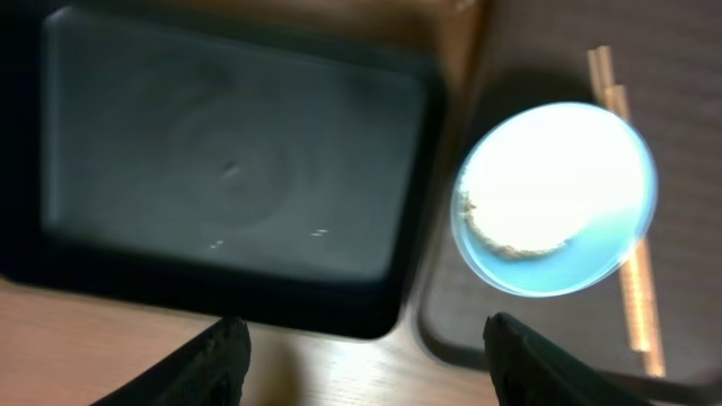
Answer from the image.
How much distance lies between the black tray near (x=227, y=169) and the bowl near (x=553, y=192), point to point?
A: 496 millimetres
B: 228 millimetres
B
Any idea how far the spot at (x=28, y=309) is from the spot at (x=329, y=159)?
A: 259 millimetres
B: 123 millimetres
C: 546 millimetres
A
what depth is the bowl near (x=553, y=192) at
A: 255 millimetres
B: 463 millimetres
A
If I'm looking through this camera, how far away is the black tray near (x=227, y=169)?
A: 130 millimetres
B: 256 millimetres
B
What is the distance between the camera and the spot at (x=613, y=254)?
A: 233 millimetres
B: 129 millimetres
C: 422 millimetres
A
